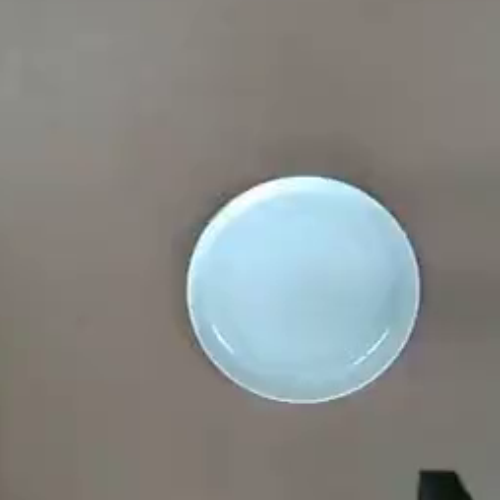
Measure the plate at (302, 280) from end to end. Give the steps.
True size ~ 18.3 cm
Edges: (187, 290), (418, 290)
Size in the image = 418 - 187 = 231 px
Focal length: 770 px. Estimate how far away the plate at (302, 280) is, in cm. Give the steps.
Depth = focal length * true size / size in the image = 770 * 18.3 / 231 = 61.0 cm
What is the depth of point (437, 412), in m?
0.64
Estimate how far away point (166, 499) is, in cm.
65.8
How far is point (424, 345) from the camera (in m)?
0.63
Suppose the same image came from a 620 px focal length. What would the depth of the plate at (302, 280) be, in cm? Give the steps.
Depth = focal length * true size / size in the image = 620 * 18.3 / 231 = 49.1 cm
